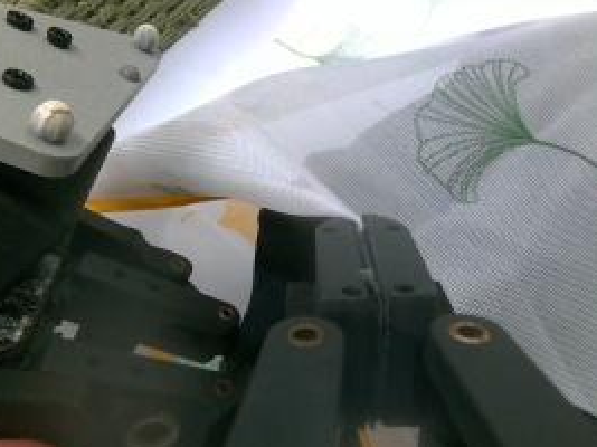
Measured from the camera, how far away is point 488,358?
8.1 centimetres

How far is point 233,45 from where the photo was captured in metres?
0.32

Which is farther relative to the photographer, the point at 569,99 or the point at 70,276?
the point at 569,99

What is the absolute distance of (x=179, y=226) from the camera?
0.836ft

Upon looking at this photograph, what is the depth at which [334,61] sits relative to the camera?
0.946 feet

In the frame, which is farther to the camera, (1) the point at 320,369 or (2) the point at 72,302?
(2) the point at 72,302

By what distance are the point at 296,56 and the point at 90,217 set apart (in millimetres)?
189

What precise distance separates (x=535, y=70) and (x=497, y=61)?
0.060 feet

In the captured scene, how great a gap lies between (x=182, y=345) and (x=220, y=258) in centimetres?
9.2

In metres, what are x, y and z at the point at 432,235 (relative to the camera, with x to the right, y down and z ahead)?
(0.058, 0.005, 0.207)

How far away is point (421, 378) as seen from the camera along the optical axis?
0.325 ft

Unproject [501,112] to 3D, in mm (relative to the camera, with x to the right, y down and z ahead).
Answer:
(97, -53, 227)

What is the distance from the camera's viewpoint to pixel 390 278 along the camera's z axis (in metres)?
0.11

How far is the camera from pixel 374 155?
23.1cm

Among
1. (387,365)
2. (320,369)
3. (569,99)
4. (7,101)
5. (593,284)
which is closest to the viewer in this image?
(7,101)

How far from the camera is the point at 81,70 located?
0.240 feet

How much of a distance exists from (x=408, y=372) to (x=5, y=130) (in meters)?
0.08
